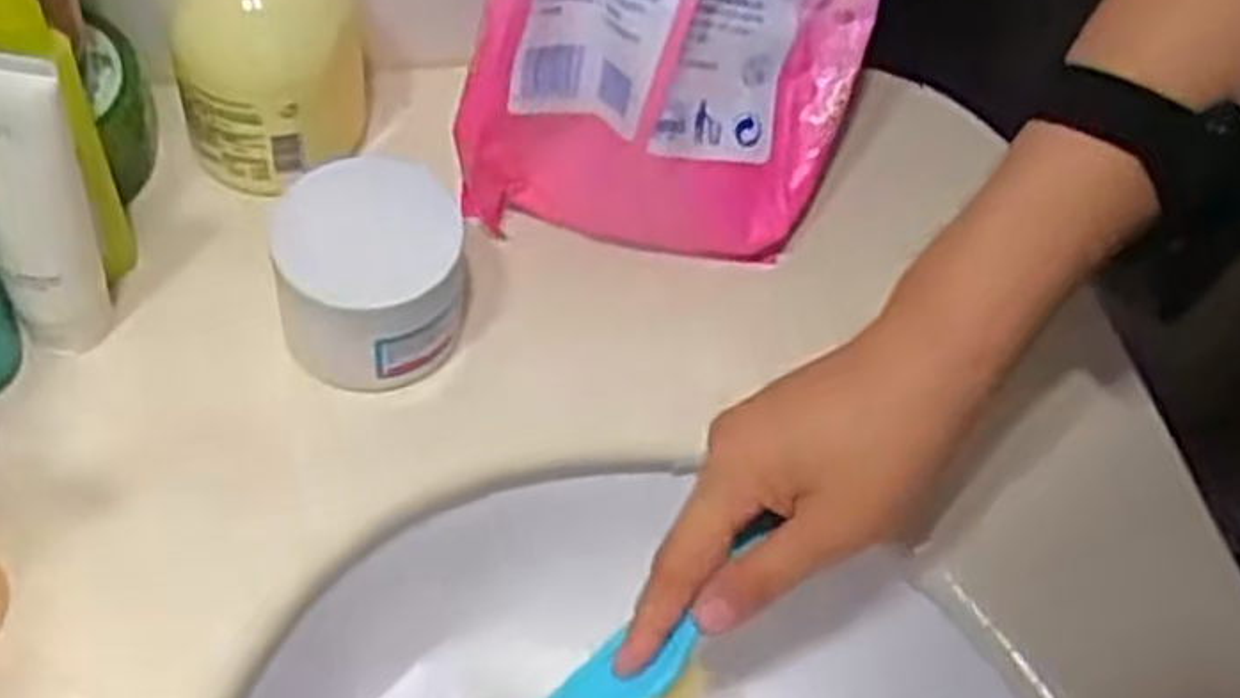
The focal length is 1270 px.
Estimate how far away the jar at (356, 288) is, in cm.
53.3
